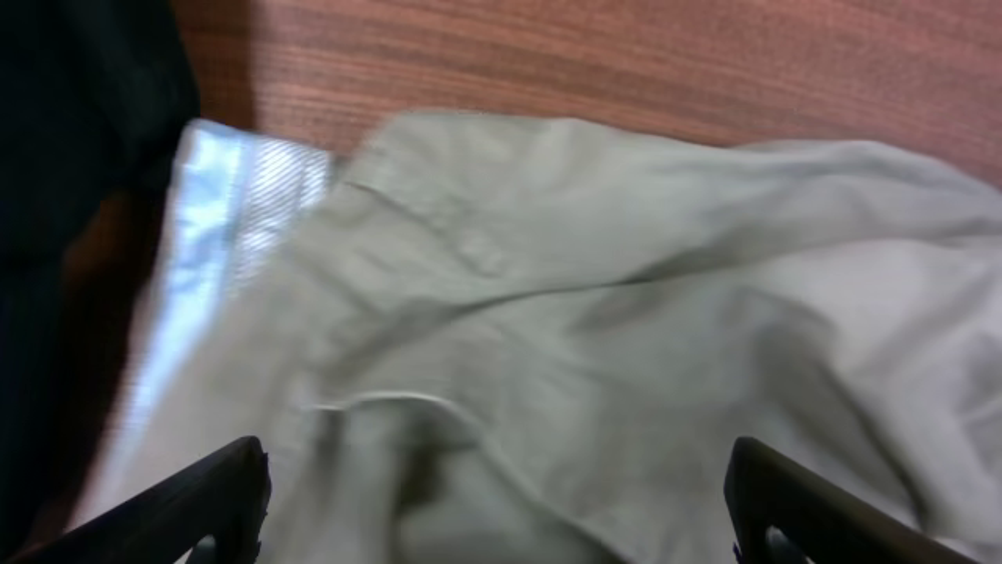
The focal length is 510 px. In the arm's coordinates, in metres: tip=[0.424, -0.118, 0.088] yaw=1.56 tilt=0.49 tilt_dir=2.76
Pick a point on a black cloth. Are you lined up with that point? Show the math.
Black cloth: pixel (99, 93)
Where the gripper would land: (450, 371)
Error right in the image: about -0.098 m
Error up in the image: about 0.084 m
Image right, in the arm's axes = (cos(yaw), sin(yaw)) = (cos(1.56), sin(1.56)) = (0.011, 1.000)
Image up, in the arm's axes = (-sin(yaw), cos(yaw)) = (-1.000, 0.011)
Move = error right * image right + error up * image up = -0.098 * (0.011, 1.000) + 0.084 * (-1.000, 0.011) = (-0.085, -0.097) m
Goal = tip + move = (0.424, -0.118) + (-0.085, -0.097) = (0.339, -0.215) m
Distance to move = sqrt((-0.085)^2 + (-0.097)^2) = 0.129 m
Lined up (within 0.02 m)? 0.129 >= 0.02, so no
